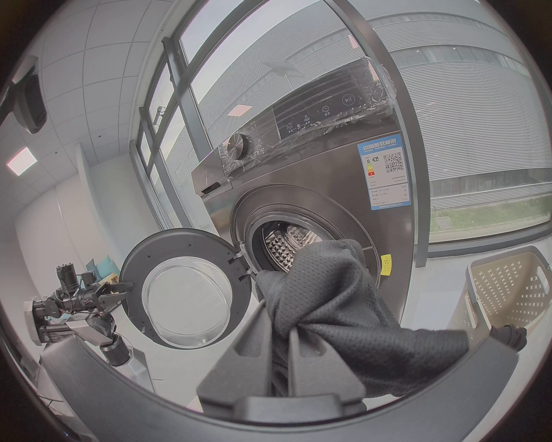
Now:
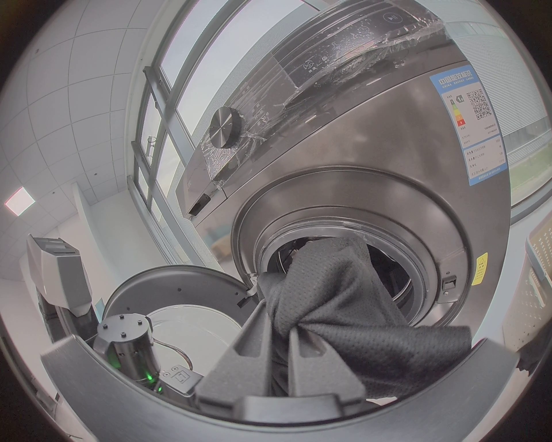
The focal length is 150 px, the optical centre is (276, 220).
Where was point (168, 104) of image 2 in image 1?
[183, 79]
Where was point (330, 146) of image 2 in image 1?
[295, 174]
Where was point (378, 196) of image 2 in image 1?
[318, 205]
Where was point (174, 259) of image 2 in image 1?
[166, 224]
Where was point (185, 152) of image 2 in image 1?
[194, 127]
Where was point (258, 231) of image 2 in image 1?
[250, 212]
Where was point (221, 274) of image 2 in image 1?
[219, 238]
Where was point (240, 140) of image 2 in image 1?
[246, 158]
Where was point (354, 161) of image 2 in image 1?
[306, 184]
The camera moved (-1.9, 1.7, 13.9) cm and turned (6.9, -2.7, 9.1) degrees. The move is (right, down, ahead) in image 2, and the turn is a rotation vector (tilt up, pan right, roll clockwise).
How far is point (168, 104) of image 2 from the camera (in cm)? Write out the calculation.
Match in image 1: (183, 79)
Lens distortion: too large to triangulate
Depth by eye: about 107.5 cm
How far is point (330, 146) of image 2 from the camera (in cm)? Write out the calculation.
Match in image 1: (295, 174)
Lens distortion: too large to triangulate
Depth by eye: about 13.8 cm
